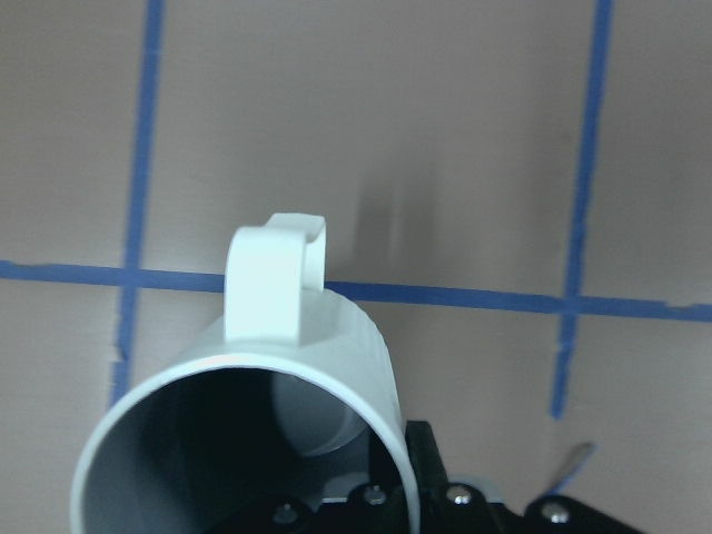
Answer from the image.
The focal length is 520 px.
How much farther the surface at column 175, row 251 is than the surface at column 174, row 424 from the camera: 4in.
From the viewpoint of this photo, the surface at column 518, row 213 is 11in away.
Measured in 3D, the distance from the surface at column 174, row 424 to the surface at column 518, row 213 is 8in.
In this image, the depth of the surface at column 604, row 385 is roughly 11in.
